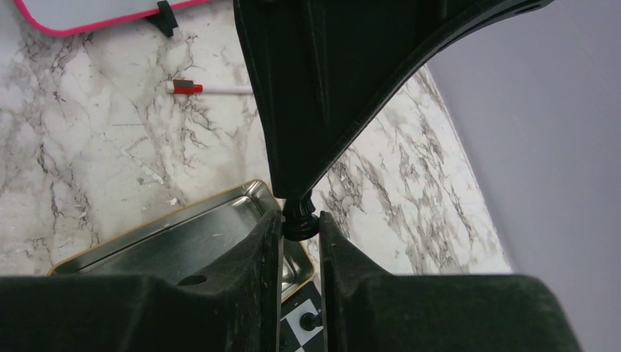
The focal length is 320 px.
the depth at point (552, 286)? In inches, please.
20.1 in
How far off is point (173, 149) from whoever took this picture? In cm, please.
34.9 cm
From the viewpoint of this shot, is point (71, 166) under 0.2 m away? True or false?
false
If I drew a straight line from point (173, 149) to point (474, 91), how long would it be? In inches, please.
22.0 in
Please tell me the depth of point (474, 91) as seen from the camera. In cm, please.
61.8 cm
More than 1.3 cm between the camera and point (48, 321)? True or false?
true
